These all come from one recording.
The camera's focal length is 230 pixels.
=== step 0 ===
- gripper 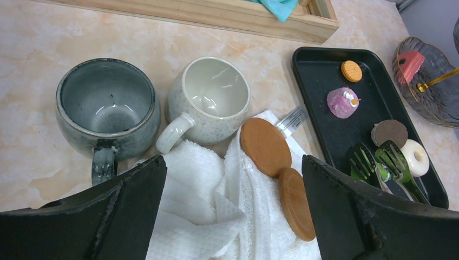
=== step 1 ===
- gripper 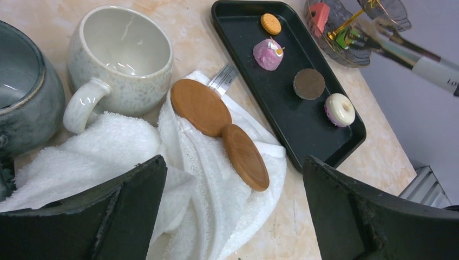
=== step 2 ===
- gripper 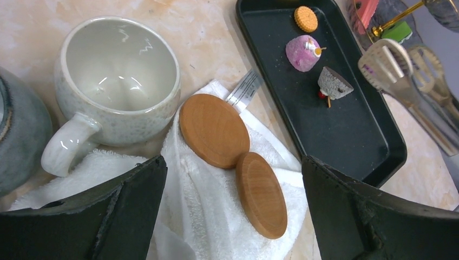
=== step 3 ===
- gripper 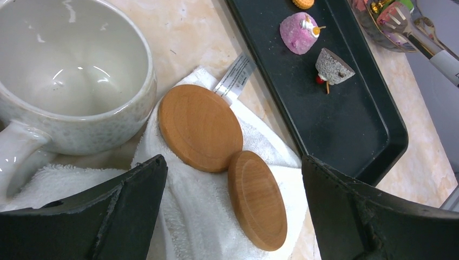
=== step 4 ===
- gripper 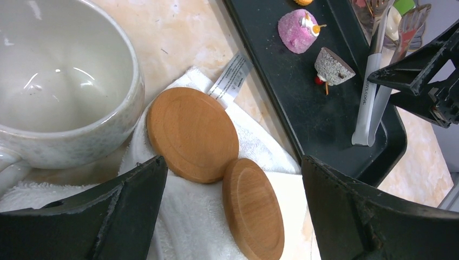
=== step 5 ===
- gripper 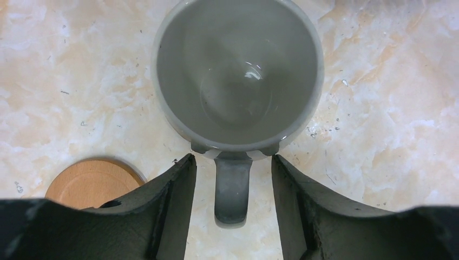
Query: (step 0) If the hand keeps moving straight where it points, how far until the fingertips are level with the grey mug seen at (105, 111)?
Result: Roughly 11.5 cm
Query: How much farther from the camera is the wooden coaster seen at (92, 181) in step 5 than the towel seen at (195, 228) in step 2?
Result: 3.2 cm
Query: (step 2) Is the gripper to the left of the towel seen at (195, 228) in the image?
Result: No
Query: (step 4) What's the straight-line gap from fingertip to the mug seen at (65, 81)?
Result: Roughly 14.2 cm
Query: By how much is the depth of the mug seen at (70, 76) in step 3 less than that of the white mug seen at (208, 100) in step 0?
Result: 14.1 cm
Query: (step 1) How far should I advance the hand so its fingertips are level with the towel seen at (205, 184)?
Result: Roughly 1.1 cm
